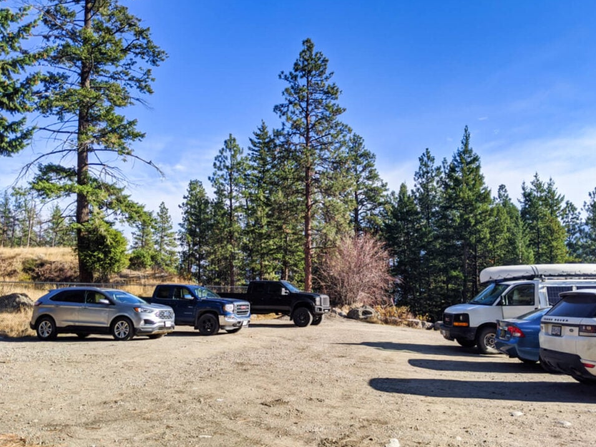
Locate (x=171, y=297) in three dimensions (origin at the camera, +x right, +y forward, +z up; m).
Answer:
(-4.86, 16.40, -2.85)

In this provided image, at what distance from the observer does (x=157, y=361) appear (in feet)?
32.7

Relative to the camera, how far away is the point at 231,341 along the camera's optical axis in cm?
1376

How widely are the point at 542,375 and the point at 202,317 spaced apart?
11125 millimetres

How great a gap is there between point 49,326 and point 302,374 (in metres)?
9.66

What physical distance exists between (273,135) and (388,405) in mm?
28118

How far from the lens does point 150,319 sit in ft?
45.1

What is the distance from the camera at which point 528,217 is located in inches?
2290

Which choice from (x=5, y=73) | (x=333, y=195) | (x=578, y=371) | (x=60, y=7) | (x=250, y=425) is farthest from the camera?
(x=333, y=195)

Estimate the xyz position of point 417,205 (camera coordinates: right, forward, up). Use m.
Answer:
(15.08, 53.13, 2.24)

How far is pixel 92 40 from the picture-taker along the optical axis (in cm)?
2208

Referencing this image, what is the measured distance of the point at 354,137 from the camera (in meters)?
52.1

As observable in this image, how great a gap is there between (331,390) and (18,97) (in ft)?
56.5

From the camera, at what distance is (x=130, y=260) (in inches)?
1728

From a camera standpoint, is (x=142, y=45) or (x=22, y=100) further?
(x=142, y=45)

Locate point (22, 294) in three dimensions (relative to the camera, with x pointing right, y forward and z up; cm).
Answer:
(-1228, 1899, -318)

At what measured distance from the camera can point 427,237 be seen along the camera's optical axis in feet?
162

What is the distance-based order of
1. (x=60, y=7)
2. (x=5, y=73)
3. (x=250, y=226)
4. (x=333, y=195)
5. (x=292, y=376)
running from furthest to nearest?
1. (x=250, y=226)
2. (x=333, y=195)
3. (x=60, y=7)
4. (x=5, y=73)
5. (x=292, y=376)

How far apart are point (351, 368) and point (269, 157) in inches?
1004

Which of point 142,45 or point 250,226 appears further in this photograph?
point 250,226

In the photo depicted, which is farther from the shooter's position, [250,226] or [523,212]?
[523,212]

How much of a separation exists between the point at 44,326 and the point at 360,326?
1325 centimetres

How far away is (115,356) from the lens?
1055 cm
